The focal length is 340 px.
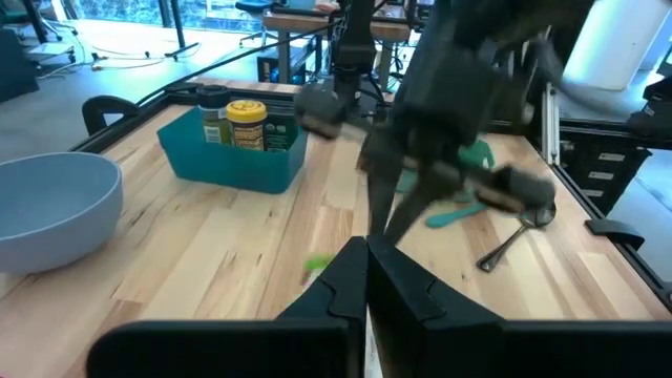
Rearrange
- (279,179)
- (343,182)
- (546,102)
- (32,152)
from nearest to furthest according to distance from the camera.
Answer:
1. (279,179)
2. (343,182)
3. (546,102)
4. (32,152)

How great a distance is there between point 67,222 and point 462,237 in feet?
1.312

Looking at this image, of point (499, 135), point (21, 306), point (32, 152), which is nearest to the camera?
point (21, 306)

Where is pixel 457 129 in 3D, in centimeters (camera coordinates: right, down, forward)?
(6.9, -3.6, 19.6)

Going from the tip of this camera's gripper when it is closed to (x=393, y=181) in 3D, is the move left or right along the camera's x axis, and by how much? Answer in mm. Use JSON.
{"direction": "right", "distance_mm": 26}

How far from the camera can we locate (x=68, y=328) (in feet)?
0.928

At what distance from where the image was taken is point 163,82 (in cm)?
334.4

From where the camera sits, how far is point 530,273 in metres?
0.364

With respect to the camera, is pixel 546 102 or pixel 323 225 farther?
pixel 546 102

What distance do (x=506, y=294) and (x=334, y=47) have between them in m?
0.477

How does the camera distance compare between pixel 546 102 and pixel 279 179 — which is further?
pixel 546 102

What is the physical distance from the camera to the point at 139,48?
3855 mm

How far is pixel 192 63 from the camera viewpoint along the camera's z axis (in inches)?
152.72

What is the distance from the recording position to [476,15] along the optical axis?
198mm

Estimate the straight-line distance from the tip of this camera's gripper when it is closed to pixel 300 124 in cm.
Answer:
15.5

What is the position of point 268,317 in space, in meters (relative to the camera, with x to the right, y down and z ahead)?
(-0.063, 0.112, 0.303)

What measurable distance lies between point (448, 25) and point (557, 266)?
30.1 centimetres

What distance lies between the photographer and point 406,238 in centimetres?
40.0

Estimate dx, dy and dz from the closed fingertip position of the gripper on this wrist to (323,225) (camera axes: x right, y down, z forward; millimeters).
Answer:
(-27, 21, 304)

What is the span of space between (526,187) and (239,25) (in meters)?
4.738

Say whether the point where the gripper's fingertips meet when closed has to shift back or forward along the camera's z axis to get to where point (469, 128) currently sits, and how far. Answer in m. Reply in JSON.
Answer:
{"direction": "forward", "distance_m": 0.076}

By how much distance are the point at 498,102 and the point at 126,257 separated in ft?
1.208

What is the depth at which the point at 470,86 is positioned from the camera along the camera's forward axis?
175 mm

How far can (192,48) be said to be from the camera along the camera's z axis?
4206mm

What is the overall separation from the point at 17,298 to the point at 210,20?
4.710m

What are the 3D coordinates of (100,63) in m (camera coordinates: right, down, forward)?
(-2.624, -1.421, 3.710)

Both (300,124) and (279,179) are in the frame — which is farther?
(279,179)
